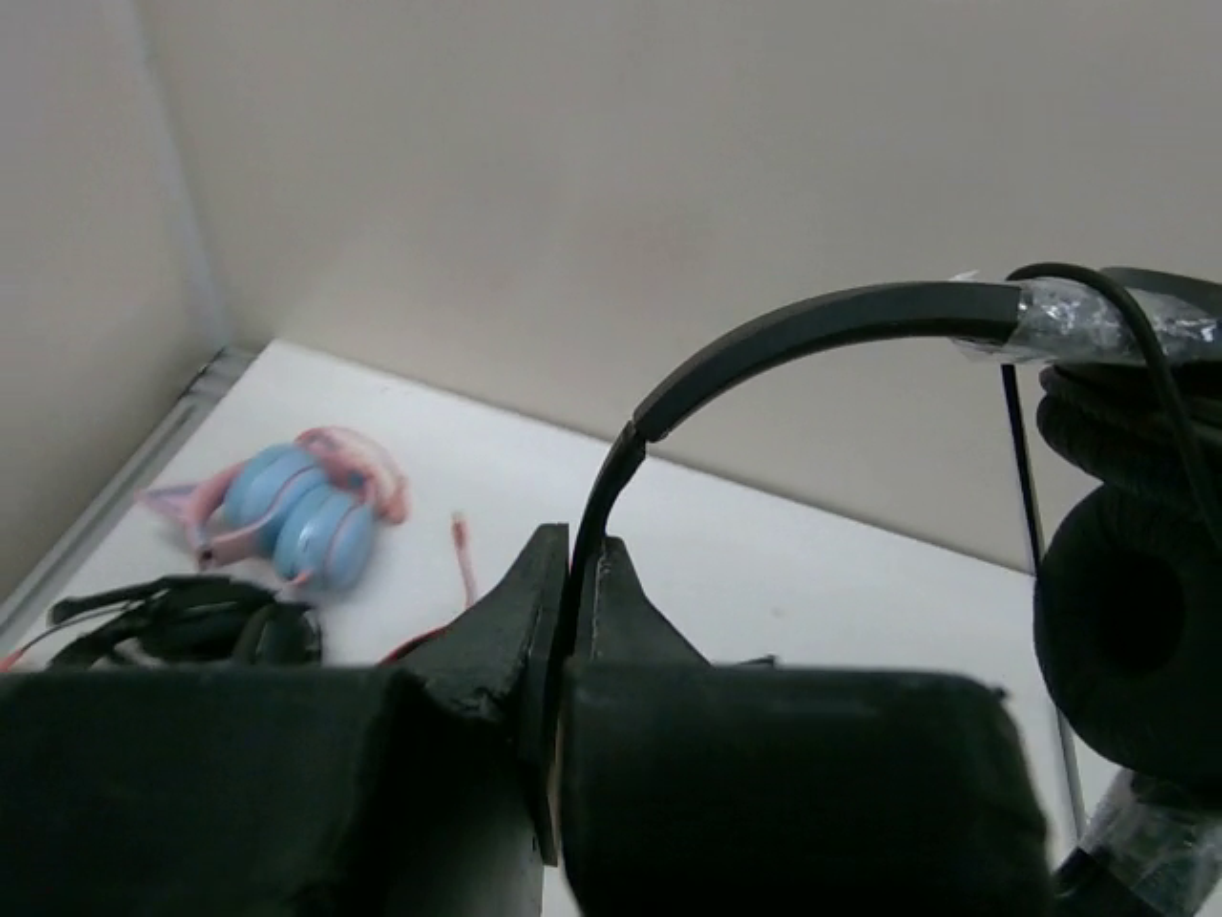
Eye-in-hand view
<question>Which half of the picture (right or left) would you mask so that the headphones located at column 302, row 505 disappears?</question>
<answer>left</answer>
<question>Using a heat-style depth colormap where near is light and far is dark, would the earcup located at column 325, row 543 or the black headset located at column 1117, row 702 be the lighter patch? Answer the black headset or the earcup.</question>
<answer>the black headset</answer>
<question>Which edge should a side-to-side scan start from, right or left, if the headphones is meant to come ahead of the black headset?</question>
<answer>left</answer>
<question>If the headphones gets picked up only if it is not closer to the camera than the black headset, does the headphones get picked up?</question>
<answer>yes</answer>
<question>If the earcup were shoved sideways into the black headset, which side of the earcup would take the hit, left or right, as the camera sees it?</question>
<answer>right</answer>
<question>One statement says the earcup is right of the image centre; another says it is left. Which should be rejected, the second or the first?</question>
<answer>the first</answer>
